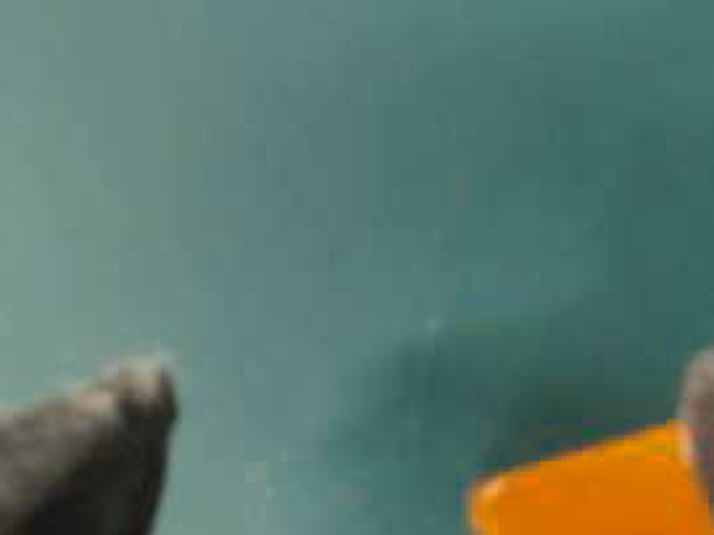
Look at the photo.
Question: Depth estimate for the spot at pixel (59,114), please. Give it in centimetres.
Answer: Depth: 18.1 cm.

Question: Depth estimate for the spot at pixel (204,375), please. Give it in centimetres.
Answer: Depth: 17.8 cm.

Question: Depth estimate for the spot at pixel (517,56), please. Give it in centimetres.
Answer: Depth: 18.0 cm.

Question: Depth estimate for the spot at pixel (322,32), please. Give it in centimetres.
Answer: Depth: 18.1 cm.

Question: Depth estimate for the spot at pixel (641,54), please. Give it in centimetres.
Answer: Depth: 18.0 cm.

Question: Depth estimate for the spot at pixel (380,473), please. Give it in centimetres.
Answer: Depth: 17.7 cm.

